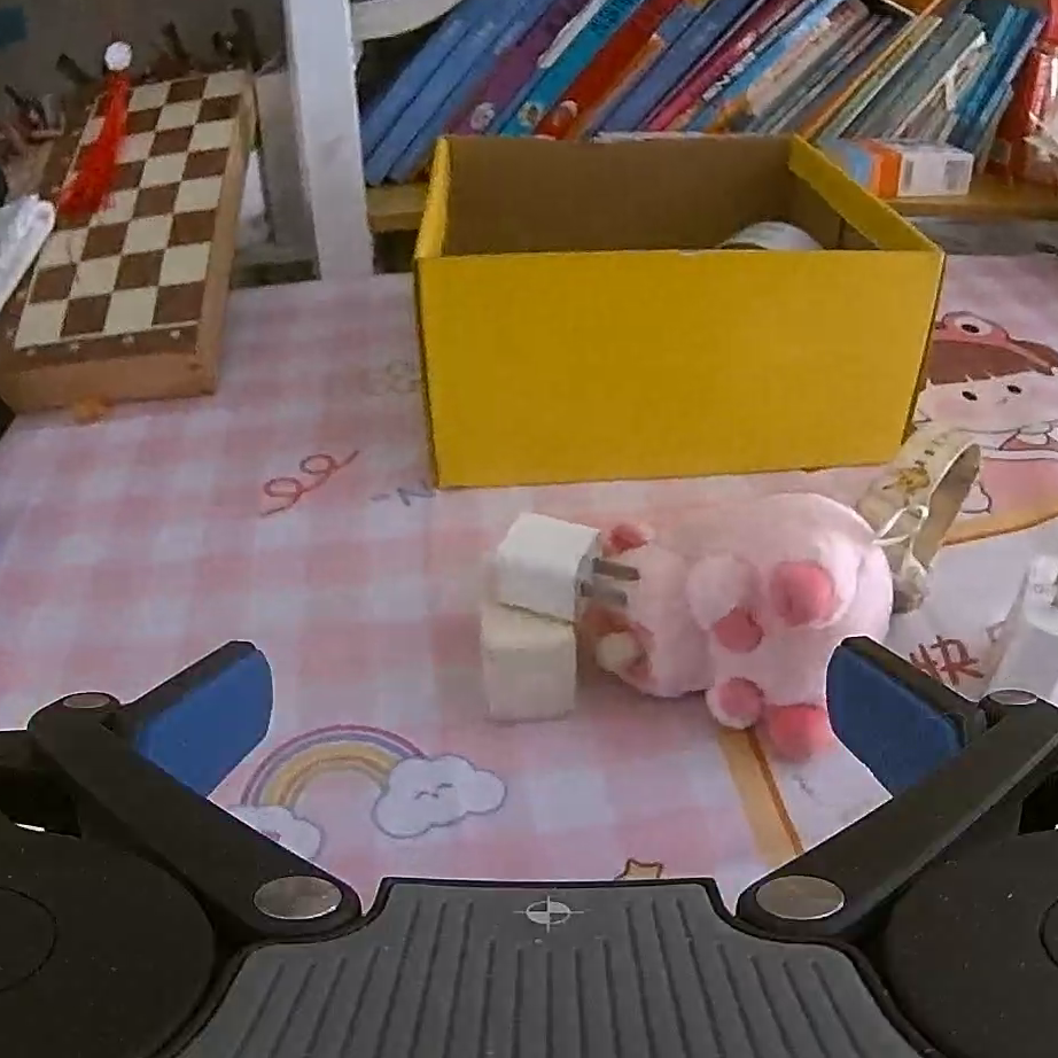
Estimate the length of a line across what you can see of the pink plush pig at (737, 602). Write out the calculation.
Actual span: about 7.4 cm
Endpoints: (697, 691), (787, 493)
Apparent span = sqrt((787 - 697)^2 + (691 - 493)^2) = 217 px
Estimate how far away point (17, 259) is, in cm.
46.4
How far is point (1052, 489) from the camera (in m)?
0.400
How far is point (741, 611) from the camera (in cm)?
25.9
